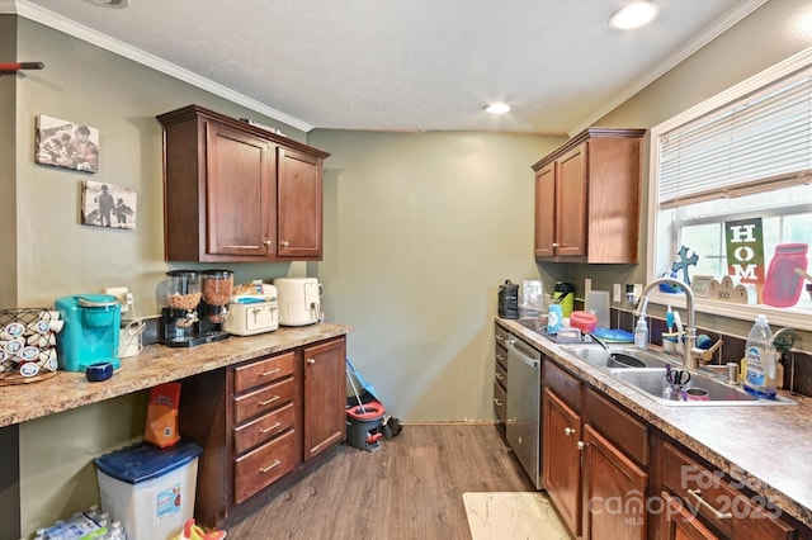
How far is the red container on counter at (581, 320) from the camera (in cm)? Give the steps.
Edge pixels: (569, 322), (597, 322)
Actual size ≈ 18.3 cm
Size in the image = 597 − 569 = 28 px
Focal length ≈ 380 px
Distance from the camera = focal length × actual size ÷ size in the image = 380 × 18.3 ÷ 28 = 248.4 cm
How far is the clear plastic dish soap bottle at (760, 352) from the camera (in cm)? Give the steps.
Edge pixels: (761, 314), (760, 397)
Actual size ≈ 30.6 cm
Size in the image = √((761 − 760)² + (397 − 314)²) = 83 px
Distance from the camera = focal length × actual size ÷ size in the image = 380 × 30.6 ÷ 83 = 140.1 cm
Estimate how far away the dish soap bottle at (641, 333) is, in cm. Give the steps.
Edge pixels: (642, 316), (641, 349)
Actual size ≈ 17.8 cm
Size in the image = √((642 − 641)² + (349 − 316)²) = 33 px
Distance from the camera = focal length × actual size ÷ size in the image = 380 × 17.8 ÷ 33 = 205.0 cm
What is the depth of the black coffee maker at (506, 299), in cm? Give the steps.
Edge pixels: (508, 279), (508, 319)
Actual size ≈ 33.4 cm
Size in the image = 319 − 279 = 40 px
Distance from the camera = focal length × actual size ÷ size in the image = 380 × 33.4 ÷ 40 = 317.3 cm
